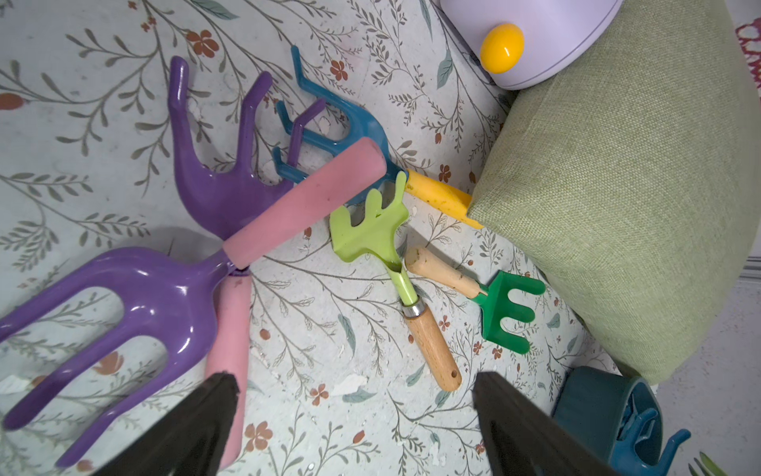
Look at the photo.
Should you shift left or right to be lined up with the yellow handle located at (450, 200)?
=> Right, no doubt.
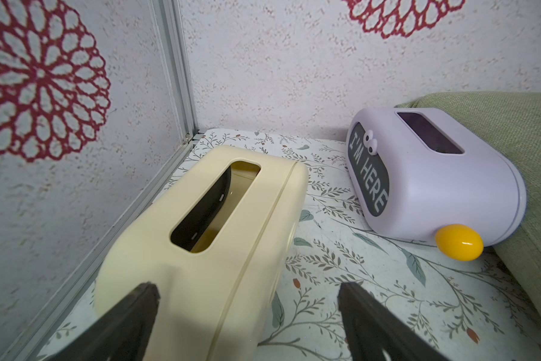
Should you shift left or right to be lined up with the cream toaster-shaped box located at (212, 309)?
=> Left, no doubt.
